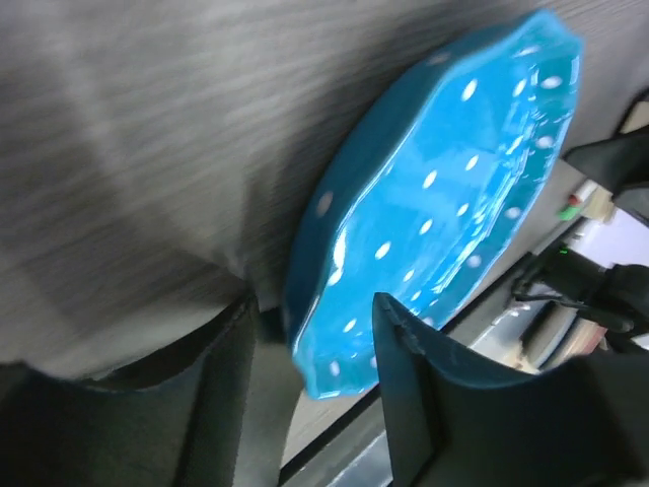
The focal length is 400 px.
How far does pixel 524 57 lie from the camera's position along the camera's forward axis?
0.163 m

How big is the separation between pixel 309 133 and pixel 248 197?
0.089 ft

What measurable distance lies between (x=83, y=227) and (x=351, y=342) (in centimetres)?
14.5

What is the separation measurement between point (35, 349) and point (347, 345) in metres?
0.137

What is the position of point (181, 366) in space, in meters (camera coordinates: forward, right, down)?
(0.076, -0.028, 0.023)

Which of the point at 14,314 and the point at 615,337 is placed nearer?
the point at 14,314

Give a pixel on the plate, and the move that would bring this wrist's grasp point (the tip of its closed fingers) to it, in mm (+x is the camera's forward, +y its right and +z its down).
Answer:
(436, 203), offset (42, 57, -39)

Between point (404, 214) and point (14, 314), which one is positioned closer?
point (14, 314)

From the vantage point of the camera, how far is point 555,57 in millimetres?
170

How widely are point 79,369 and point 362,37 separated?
12.6 centimetres

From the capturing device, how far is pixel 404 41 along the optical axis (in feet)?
0.420

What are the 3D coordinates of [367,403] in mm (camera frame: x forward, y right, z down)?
(356, 38, 141)

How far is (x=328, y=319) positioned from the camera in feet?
0.587

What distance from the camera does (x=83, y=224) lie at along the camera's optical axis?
0.090 m

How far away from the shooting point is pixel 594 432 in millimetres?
35

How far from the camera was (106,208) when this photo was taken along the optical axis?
9.2 centimetres

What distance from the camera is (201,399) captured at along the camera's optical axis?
0.075m

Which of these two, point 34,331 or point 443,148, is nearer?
point 34,331
